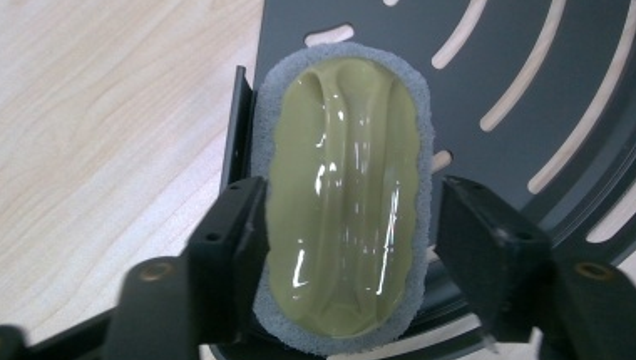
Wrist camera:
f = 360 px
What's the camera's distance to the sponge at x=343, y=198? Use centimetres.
Roughly 13.6 centimetres from the viewpoint.
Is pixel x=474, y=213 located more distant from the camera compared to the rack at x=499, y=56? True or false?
false
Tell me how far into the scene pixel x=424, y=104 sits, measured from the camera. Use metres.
Close to 0.156 metres.
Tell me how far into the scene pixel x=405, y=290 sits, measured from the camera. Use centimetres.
Around 15.4 centimetres.
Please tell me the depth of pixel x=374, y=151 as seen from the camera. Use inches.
5.3 inches.
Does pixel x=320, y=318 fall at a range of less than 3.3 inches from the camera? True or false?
false
